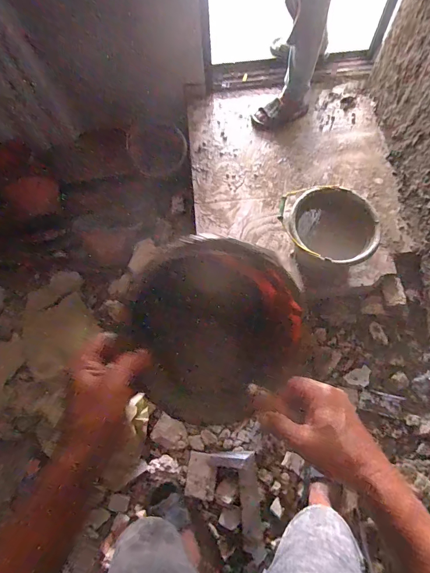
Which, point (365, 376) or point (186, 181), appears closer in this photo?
point (365, 376)

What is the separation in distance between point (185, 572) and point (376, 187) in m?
1.367

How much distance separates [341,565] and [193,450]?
2.339 feet

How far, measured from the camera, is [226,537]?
3.816ft

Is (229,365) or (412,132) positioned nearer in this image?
(229,365)

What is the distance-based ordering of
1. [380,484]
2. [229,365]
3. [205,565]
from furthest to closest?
[205,565] → [229,365] → [380,484]

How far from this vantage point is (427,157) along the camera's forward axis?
1.165 m

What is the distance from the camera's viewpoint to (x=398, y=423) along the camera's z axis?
1213 millimetres

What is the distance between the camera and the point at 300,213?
1.160m

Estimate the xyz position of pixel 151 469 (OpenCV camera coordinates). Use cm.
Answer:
(-22.1, 63.6, 120.0)

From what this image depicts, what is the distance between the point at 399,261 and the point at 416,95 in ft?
1.880

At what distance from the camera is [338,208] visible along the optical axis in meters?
1.145

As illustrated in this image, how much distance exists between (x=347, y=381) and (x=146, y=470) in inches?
30.75

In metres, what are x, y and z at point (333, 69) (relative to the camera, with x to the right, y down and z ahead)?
(0.529, -0.970, 1.556)

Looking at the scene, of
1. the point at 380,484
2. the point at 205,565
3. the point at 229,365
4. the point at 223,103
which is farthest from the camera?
the point at 223,103

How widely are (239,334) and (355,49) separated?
1.628 metres

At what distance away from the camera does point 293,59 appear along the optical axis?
1308mm

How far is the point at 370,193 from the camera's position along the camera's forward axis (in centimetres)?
137.8

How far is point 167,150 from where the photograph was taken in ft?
4.686

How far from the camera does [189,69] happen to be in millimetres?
1343

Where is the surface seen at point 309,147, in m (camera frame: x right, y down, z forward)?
(0.400, -0.586, 1.470)

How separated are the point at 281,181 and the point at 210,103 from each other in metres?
0.498

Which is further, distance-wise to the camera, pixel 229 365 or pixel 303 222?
pixel 303 222
